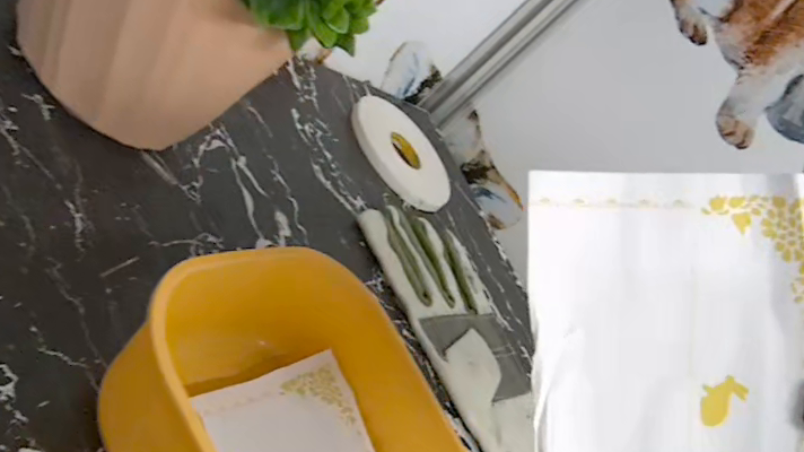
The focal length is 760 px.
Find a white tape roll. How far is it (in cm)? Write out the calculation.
Location: (398, 147)
Edges: (360, 100), (442, 205)
Size in pixels = √((442 - 360)² + (205 - 100)²) = 133 px
True size ≈ 11.6 cm
Distance from the camera = focal length · true size / size in pixels = 760 · 11.6 / 133 = 66.3 cm
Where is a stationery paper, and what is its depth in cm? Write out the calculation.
Location: (675, 269)
Edges: (538, 404), (802, 399)
Size in pixels = √((802 - 538)² + (404 - 399)²) = 264 px
True size ≈ 8.5 cm
Distance from the camera = focal length · true size / size in pixels = 760 · 8.5 / 264 = 24.5 cm
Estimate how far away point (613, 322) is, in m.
0.238
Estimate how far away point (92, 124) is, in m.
0.401
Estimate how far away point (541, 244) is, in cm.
23.5
